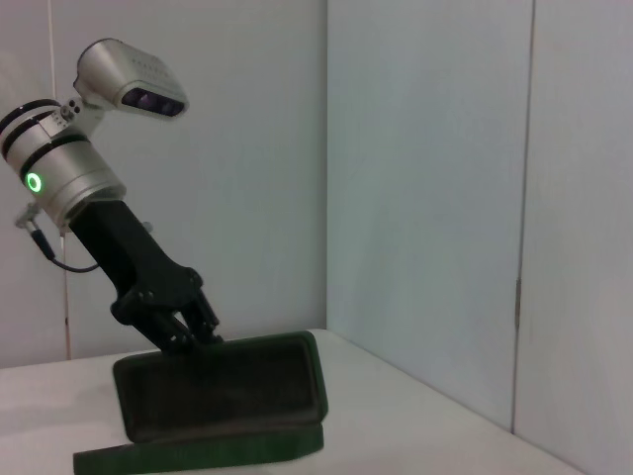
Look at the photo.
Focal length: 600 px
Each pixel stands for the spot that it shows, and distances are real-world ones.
**Estimate the distance that separates the point at 385,378 and the point at 417,164. Tell me briefly.**
Somewhere around 0.264m.

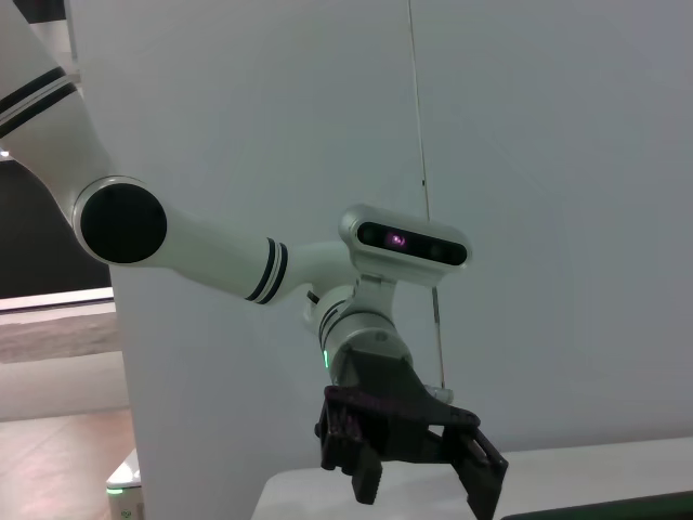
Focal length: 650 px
**Estimate the distance that separates the point at 200,287 and the point at 444,481. Tell me briefly.**
Somewhere around 0.361m.

